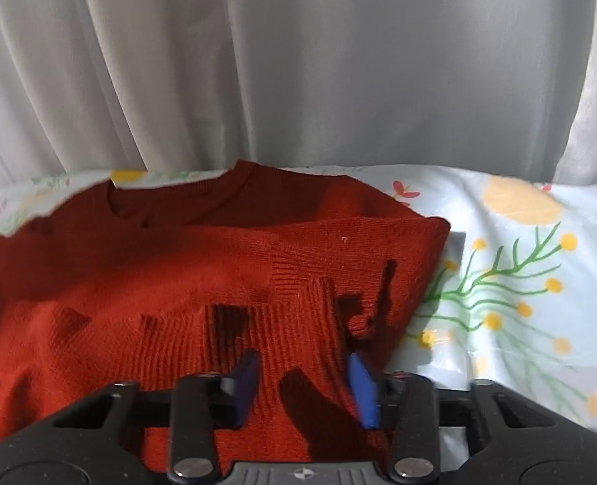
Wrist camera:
Question: What's the 3D distance the white curtain @ <299, 45> to the rust-red ribbed knit sweater @ <179, 290>?
Answer: About 26.3 cm.

Question: I need to know if the rust-red ribbed knit sweater @ <179, 290> is closer than 49 cm to the camera. (yes/no)
Answer: Yes.

Question: Would you say the spot at pixel <36, 104> is behind the spot at pixel <543, 167>, depth-wise, from the camera's view? (yes/no)
Answer: Yes.

